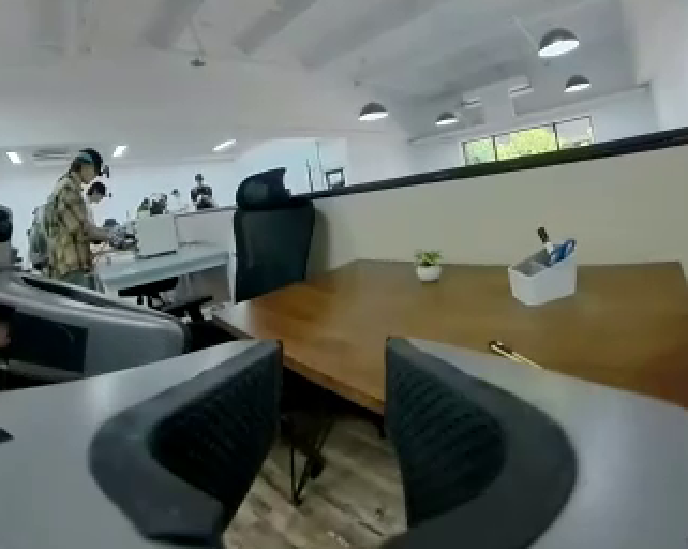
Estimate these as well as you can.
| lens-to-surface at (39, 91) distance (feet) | 9.2 |
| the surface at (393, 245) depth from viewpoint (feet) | 3.8 |
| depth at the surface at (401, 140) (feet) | 19.4 |
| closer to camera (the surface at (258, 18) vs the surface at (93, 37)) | surface at (93, 37) |
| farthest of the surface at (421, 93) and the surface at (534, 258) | surface at (421, 93) |
